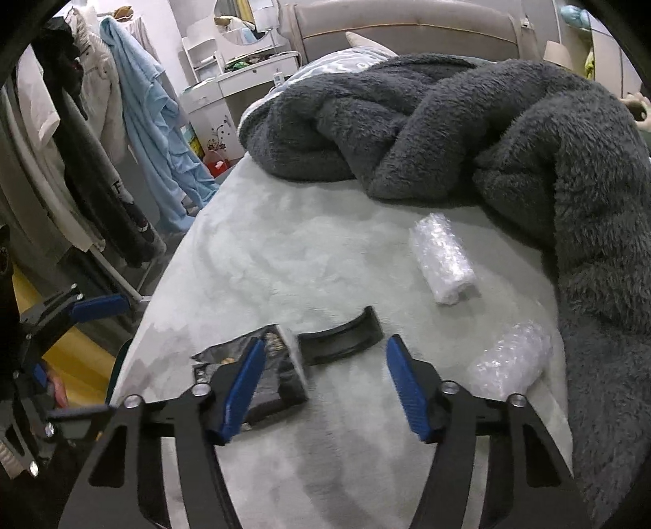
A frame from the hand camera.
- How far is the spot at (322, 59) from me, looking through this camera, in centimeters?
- approx. 73.9 centimeters
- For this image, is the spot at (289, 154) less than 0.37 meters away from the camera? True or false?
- true
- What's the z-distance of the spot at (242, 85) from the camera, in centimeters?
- approx. 110.0 centimeters
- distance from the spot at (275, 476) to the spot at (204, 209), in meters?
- approx. 0.363 meters
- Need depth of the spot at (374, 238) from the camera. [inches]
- approx. 8.5 inches
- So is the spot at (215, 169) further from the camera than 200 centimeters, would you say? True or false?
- false
